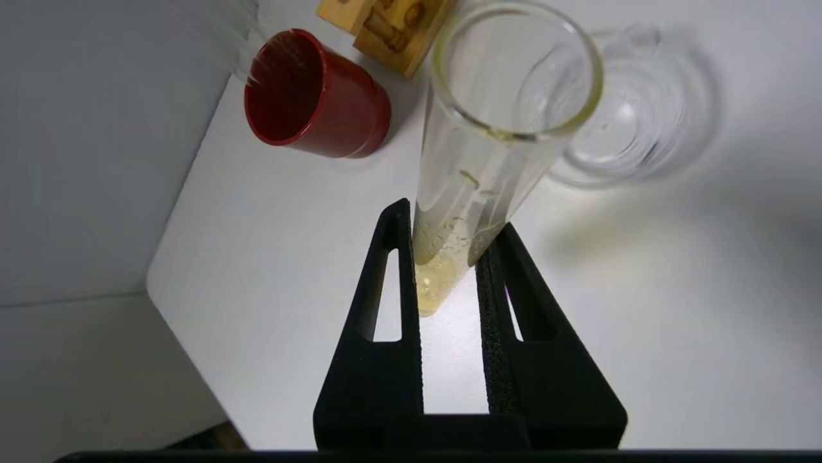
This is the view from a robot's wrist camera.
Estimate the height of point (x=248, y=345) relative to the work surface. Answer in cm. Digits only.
0.0
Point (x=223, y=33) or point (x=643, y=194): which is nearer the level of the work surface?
point (x=643, y=194)
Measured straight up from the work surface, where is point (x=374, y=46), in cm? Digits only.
1.9
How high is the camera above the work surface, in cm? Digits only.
29.4
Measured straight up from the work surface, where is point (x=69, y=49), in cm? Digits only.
14.3
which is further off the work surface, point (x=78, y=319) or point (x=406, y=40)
point (x=78, y=319)
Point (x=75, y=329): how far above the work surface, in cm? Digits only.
5.2
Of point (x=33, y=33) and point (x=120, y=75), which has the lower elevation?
point (x=120, y=75)
